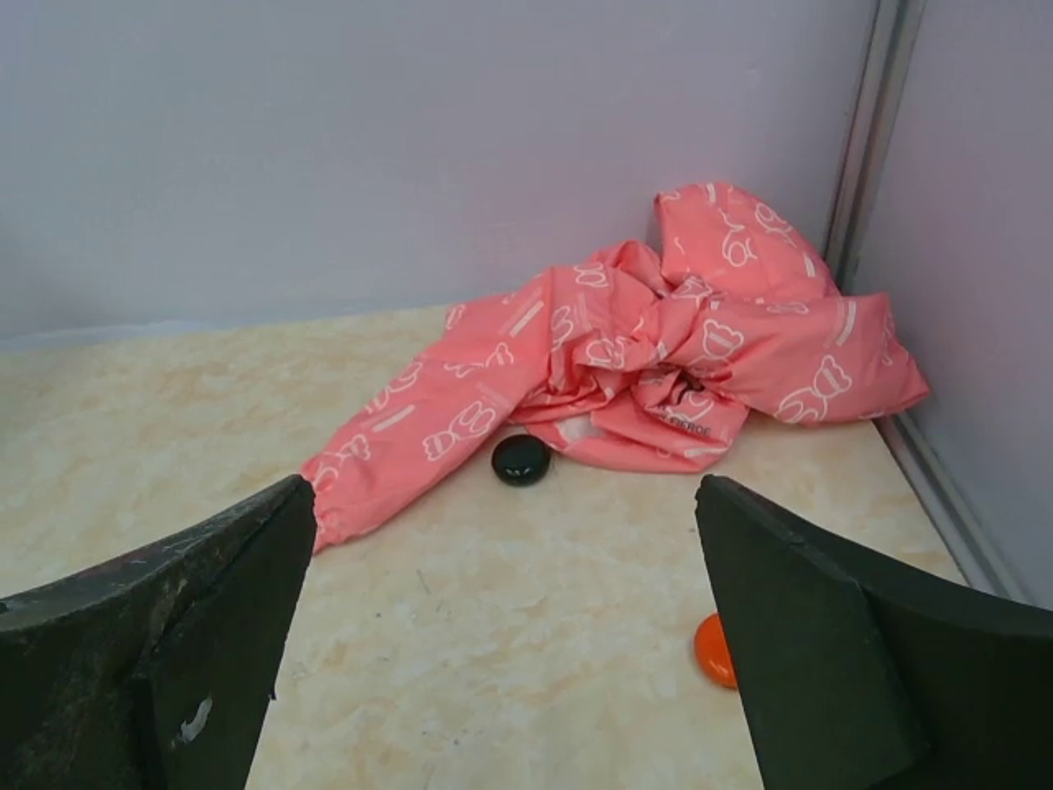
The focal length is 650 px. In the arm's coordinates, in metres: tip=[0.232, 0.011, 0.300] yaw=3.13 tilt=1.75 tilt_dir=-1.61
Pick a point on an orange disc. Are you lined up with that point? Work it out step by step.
Orange disc: at (709, 649)
Where the gripper would land, going straight down: below the image
Offset right in the image ~ 0.087 m
Offset up in the image ~ 0.105 m
Image right, in the arm's axes = (cos(yaw), sin(yaw)) = (cos(3.13), sin(3.13)) = (-1.000, 0.012)
Image up, in the arm's axes = (-sin(yaw), cos(yaw)) = (-0.012, -1.000)
Move = offset right * image right + offset up * image up = 0.087 * (-1.000, 0.012) + 0.105 * (-0.012, -1.000) = (-0.088, -0.104) m
New position = tip + move = (0.232, 0.011) + (-0.088, -0.104) = (0.144, -0.093) m
Length of the move = sqrt((-0.088)**2 + (-0.104)**2) = 0.136 m
Lined up (within 0.02 m)? 0.136 >= 0.02, so no
